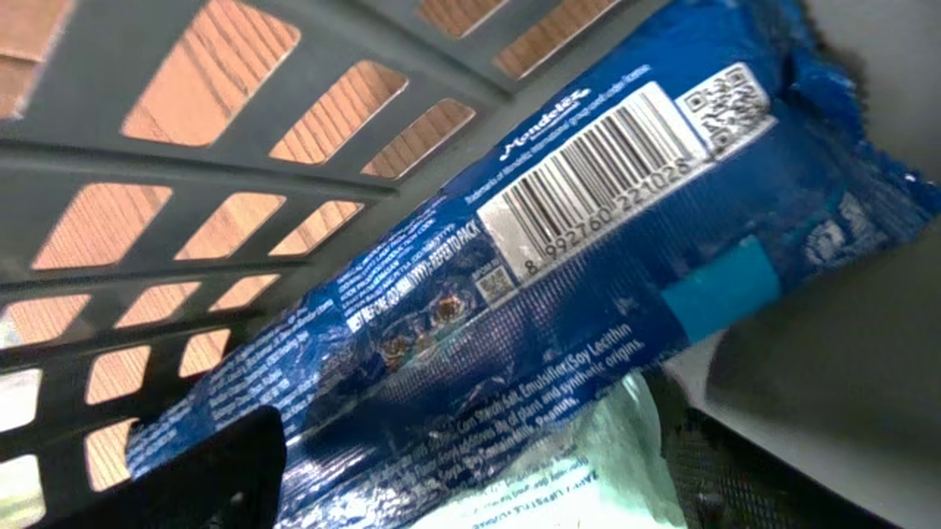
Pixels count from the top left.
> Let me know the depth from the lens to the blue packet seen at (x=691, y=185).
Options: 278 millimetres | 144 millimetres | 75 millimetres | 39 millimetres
75 millimetres
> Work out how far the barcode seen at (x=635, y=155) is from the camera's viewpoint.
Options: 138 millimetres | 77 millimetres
77 millimetres
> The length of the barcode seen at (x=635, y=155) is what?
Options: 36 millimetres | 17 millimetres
36 millimetres
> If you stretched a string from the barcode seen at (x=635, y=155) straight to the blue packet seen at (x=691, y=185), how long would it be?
10 millimetres.
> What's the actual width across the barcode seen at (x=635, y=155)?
16 millimetres.
